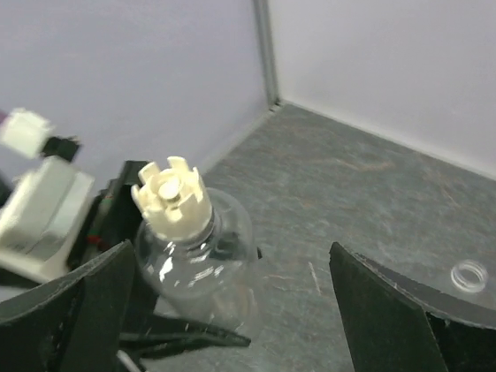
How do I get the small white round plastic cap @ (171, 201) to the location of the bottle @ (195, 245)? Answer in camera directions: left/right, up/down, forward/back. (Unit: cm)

0.9 to the right; 2.1 down; 1.5 forward

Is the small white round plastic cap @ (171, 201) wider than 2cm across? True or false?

true

